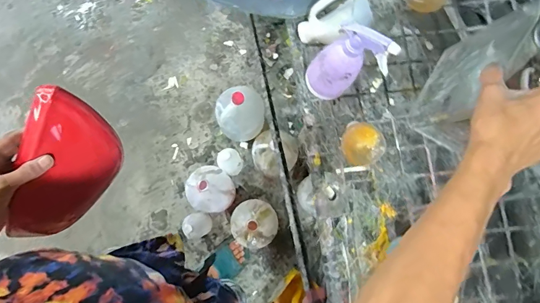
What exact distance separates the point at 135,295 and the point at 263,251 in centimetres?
105.6

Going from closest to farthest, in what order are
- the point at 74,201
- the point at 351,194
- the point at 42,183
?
the point at 42,183
the point at 74,201
the point at 351,194

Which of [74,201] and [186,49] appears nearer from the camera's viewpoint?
[74,201]

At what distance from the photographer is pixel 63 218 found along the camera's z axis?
1.825 feet

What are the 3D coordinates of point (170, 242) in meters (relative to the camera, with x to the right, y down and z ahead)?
(-0.182, 0.166, 0.696)

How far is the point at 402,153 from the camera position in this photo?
2.379ft

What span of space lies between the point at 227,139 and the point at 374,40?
92.1cm

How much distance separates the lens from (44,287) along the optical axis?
32.7 centimetres

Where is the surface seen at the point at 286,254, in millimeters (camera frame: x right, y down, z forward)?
(58, 365, 1375)

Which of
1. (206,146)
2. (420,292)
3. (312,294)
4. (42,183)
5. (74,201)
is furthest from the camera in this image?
(206,146)

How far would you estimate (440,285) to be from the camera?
33.7 centimetres

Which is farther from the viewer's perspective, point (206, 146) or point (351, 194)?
point (206, 146)

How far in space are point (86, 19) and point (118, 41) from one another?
0.517 feet

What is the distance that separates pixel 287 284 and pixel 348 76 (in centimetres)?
87.2

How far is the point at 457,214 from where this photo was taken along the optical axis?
0.359 meters

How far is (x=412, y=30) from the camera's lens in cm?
75.9

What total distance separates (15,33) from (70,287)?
1.515 metres

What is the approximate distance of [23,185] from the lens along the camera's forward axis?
44.8 cm

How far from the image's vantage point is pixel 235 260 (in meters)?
1.346

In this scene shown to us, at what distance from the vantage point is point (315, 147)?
0.709 m

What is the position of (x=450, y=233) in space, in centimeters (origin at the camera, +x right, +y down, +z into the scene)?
(16.4, 7.4, 35.4)

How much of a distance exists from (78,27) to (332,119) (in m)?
1.248

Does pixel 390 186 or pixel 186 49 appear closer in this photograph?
pixel 390 186
